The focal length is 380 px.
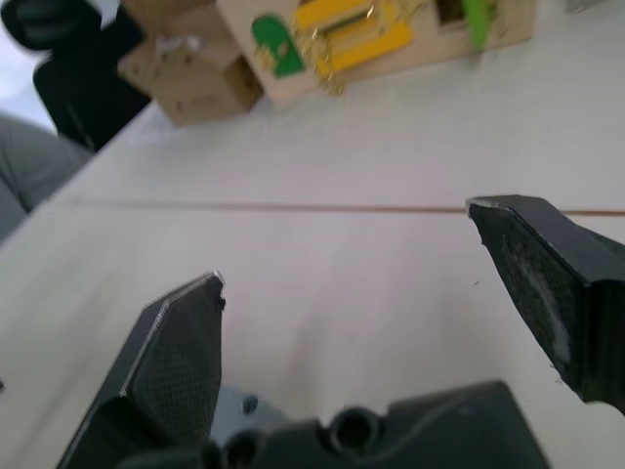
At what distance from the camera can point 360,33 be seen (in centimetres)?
35.5

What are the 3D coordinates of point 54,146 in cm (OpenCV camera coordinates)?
(-58.1, -19.2, 84.4)

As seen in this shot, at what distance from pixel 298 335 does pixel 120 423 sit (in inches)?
5.36

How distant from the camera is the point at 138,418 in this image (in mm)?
64

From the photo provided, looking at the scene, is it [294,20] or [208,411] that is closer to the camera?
[208,411]

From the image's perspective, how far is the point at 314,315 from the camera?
0.662 feet

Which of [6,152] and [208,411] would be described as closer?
[208,411]

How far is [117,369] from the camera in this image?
67mm

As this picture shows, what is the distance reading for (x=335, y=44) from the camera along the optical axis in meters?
0.37

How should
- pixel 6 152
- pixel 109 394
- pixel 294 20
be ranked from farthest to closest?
pixel 6 152, pixel 294 20, pixel 109 394

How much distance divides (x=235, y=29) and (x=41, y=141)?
2.140ft

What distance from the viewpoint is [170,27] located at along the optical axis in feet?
1.51

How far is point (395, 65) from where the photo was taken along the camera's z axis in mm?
365

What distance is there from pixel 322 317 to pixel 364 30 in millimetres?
280

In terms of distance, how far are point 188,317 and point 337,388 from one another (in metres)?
0.11

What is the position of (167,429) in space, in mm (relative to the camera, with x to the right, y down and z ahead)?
(-25, 35, 66)

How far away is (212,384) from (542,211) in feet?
0.26

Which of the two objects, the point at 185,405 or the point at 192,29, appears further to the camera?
the point at 192,29

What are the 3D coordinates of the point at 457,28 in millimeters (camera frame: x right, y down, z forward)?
(124, -174, 324)

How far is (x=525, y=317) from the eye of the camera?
0.262 ft

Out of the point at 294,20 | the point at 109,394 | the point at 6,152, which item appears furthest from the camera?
the point at 6,152

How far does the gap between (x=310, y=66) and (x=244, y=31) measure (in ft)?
0.28

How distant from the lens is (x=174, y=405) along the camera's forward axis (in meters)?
0.07
